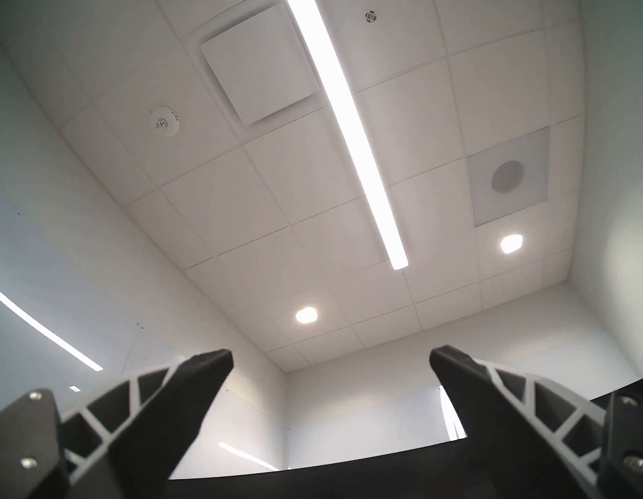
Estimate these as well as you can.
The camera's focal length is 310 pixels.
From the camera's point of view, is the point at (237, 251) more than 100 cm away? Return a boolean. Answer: true
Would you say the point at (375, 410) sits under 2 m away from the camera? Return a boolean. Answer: false
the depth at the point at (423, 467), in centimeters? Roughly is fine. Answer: 28
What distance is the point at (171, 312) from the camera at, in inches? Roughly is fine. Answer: 81
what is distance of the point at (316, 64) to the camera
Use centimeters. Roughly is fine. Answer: 147
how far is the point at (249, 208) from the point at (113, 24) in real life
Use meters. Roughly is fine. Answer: 1.25
